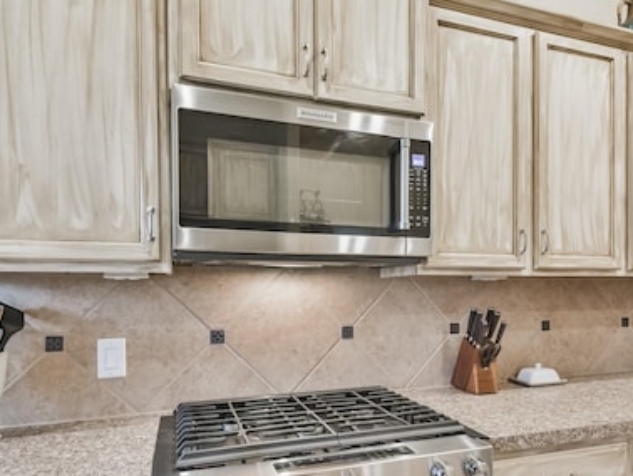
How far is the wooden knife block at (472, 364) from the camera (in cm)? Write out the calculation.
Endpoints: (464, 337), (464, 392)
Physical size ≈ 21.1 cm
Size in the image = 392 - 337 = 55 px
Focal length ≈ 520 px
Depth = focal length * physical size / size in the image = 520 * 21.1 / 55 = 199.5 cm
